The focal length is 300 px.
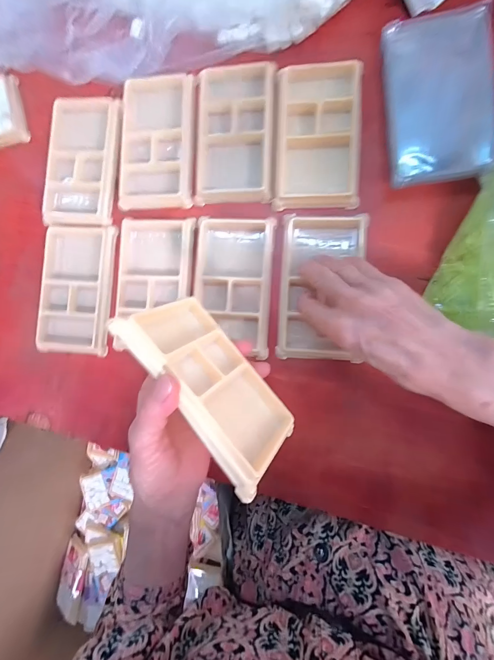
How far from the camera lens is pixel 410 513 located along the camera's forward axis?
274 millimetres

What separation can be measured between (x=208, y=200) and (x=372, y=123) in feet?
0.576

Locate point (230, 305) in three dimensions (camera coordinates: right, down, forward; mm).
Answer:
(-16, -24, 300)

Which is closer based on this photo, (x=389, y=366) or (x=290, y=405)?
(x=389, y=366)

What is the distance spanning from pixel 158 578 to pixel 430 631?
23.5cm

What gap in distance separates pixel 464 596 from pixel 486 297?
0.281 m

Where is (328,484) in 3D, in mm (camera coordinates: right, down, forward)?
(76, 146, 287)

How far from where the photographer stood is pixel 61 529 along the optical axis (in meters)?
0.658

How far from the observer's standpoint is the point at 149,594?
25.4 centimetres

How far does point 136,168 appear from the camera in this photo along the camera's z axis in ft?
1.036

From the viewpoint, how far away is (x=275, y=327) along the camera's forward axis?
299mm

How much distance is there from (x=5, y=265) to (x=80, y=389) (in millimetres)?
172

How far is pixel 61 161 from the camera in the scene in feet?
1.121

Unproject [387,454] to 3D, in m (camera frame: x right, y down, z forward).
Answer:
(0.128, 0.113, 0.277)

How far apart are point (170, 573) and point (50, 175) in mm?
413

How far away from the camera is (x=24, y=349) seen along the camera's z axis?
0.342 m

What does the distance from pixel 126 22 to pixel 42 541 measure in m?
0.855

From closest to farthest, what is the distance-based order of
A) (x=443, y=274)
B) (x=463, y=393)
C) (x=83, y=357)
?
(x=463, y=393) → (x=443, y=274) → (x=83, y=357)

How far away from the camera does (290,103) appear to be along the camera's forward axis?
0.983 ft

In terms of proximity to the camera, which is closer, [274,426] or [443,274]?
[274,426]

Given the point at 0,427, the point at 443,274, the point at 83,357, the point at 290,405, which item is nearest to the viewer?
the point at 443,274

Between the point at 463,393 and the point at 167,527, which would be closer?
the point at 463,393

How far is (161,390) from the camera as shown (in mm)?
178
